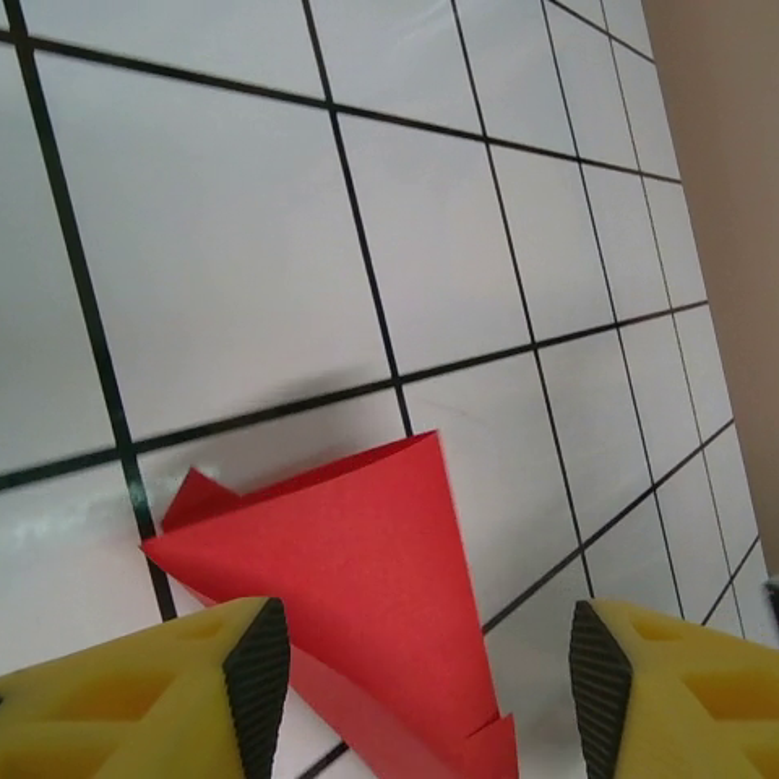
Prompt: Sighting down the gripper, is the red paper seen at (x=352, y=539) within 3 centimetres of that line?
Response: no

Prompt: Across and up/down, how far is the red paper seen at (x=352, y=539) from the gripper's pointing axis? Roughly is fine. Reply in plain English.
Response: The alignment correction needed for the red paper seen at (x=352, y=539) in gripper coordinates is 2 centimetres left and 4 centimetres down.

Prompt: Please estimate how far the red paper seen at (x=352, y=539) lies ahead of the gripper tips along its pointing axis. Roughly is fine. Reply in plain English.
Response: Moving straight along its axis, the tool tip reaches the level of the red paper seen at (x=352, y=539) after 6 centimetres.

